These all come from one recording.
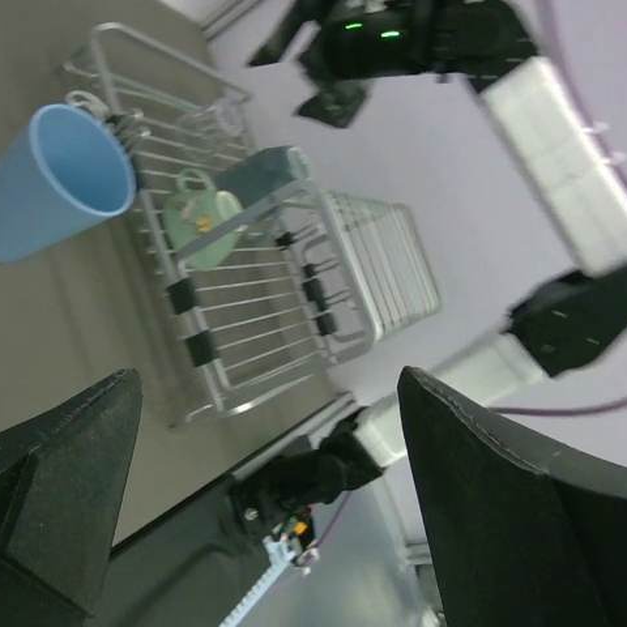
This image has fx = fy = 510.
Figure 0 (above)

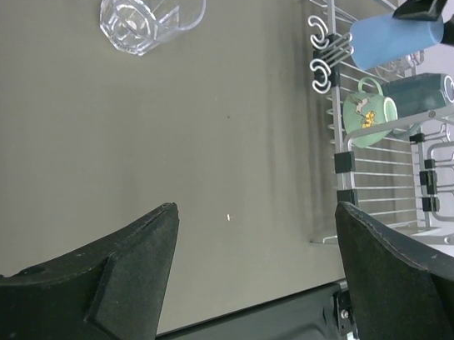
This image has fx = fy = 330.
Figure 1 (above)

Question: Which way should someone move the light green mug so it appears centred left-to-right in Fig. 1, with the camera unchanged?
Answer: Left

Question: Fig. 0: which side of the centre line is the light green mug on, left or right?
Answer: Left

